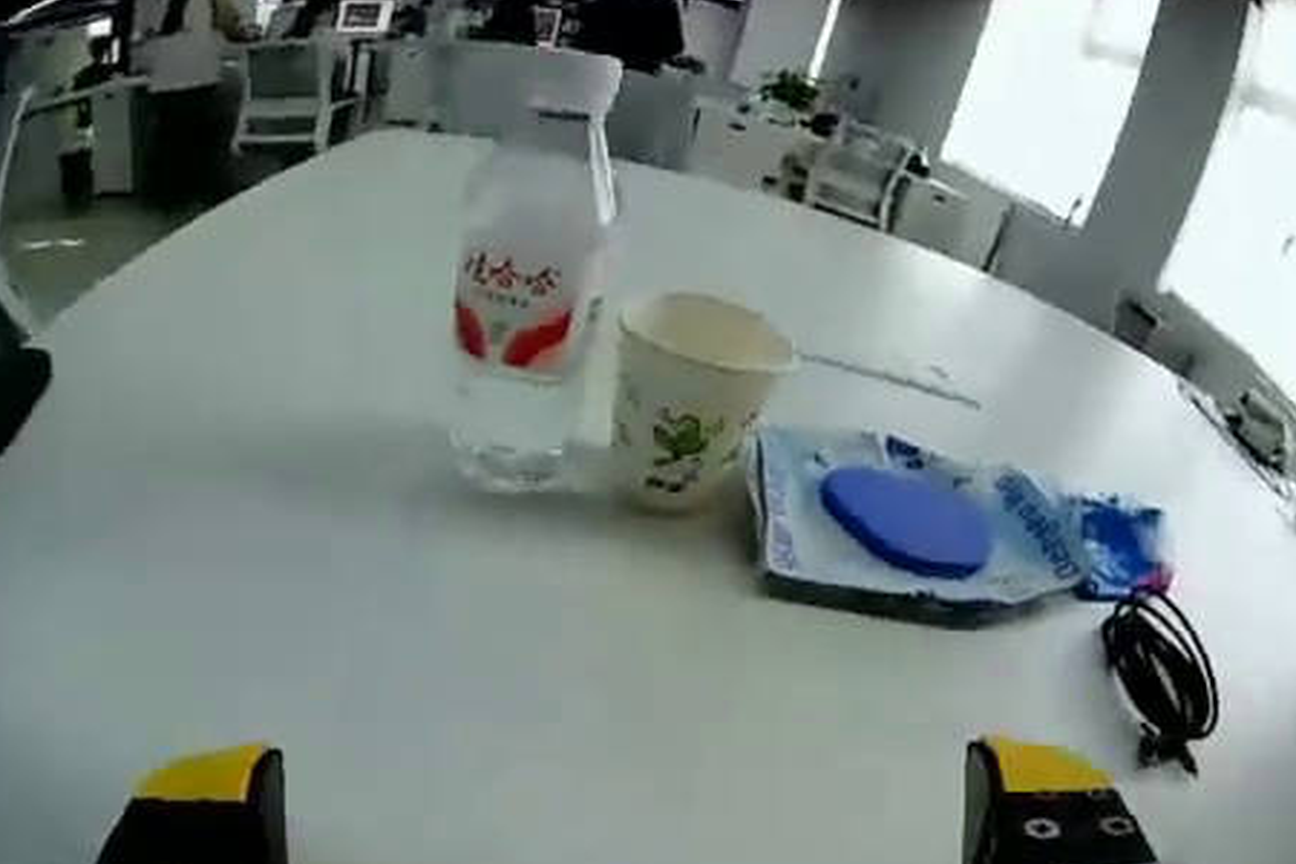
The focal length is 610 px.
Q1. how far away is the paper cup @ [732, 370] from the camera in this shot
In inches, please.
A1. The depth is 8.4 in.

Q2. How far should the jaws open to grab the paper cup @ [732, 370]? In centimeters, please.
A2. 5.7 cm wide.

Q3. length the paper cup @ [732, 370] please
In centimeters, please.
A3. 9.2 cm, roughly.

